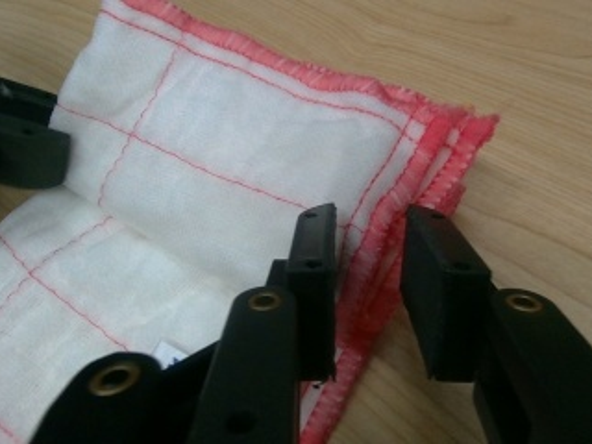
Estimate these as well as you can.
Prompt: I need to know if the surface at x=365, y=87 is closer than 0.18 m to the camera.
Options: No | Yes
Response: Yes

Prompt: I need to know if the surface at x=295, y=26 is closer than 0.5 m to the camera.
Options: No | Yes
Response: Yes

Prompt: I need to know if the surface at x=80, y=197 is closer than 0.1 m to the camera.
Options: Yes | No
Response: No

